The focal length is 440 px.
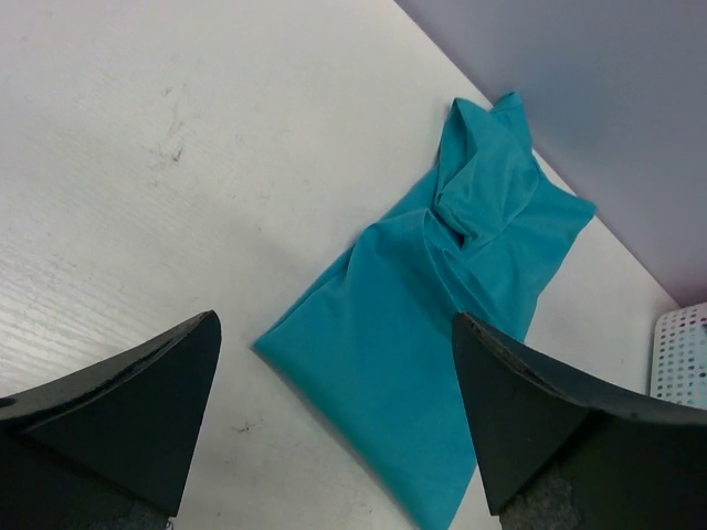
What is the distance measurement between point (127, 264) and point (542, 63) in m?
0.43

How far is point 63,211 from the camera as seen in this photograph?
0.730ft

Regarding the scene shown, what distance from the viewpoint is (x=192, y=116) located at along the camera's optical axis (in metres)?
0.28

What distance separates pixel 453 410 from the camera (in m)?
0.32

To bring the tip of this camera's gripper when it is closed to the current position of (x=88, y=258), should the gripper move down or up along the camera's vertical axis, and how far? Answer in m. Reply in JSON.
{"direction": "up", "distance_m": 0.023}

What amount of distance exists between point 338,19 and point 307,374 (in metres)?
0.30

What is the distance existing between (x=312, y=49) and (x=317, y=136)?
77mm

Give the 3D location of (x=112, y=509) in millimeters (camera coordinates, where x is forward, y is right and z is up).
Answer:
(83, -46, -46)

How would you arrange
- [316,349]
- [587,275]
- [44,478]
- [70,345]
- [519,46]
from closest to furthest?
[44,478] → [70,345] → [316,349] → [519,46] → [587,275]

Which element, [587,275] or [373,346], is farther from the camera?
[587,275]

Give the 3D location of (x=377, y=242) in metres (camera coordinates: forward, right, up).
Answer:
(0.320, 0.019, 0.020)

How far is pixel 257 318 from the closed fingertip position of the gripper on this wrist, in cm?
13.6

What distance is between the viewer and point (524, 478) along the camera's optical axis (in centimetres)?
8.8

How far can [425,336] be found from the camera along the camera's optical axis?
0.32 metres

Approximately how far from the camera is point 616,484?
0.192ft

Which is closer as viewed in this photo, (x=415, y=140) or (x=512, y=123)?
(x=415, y=140)

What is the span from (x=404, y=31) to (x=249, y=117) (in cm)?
21.6

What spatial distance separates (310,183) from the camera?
31.8 centimetres

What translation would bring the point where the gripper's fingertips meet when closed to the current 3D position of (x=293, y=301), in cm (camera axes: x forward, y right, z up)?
(14.1, -3.4, -0.4)

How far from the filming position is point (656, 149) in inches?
18.73

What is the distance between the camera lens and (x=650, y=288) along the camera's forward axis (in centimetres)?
64.0

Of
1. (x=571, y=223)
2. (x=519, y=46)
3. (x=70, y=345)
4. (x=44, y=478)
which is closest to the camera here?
(x=44, y=478)

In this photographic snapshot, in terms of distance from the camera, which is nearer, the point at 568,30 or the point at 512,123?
the point at 568,30

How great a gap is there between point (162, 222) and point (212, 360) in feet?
0.46

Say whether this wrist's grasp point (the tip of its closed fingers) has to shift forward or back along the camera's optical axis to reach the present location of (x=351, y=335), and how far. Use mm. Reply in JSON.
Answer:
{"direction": "forward", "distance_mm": 137}

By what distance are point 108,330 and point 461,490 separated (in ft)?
0.85

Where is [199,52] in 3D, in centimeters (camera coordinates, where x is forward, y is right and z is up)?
(28.7, -10.1, 14.5)
